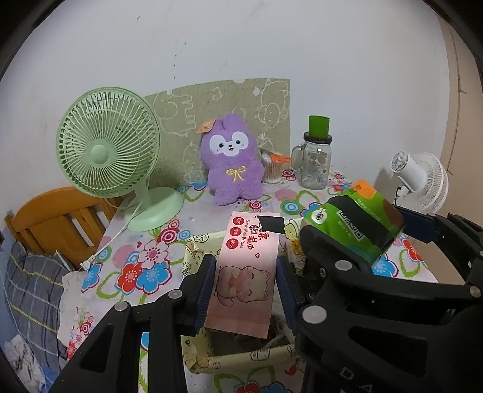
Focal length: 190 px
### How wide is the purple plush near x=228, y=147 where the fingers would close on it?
It measures about 0.118 m.

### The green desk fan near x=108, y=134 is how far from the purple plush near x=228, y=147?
Somewhere around 0.263 m.

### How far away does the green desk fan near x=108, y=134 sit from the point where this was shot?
Around 0.221 m.

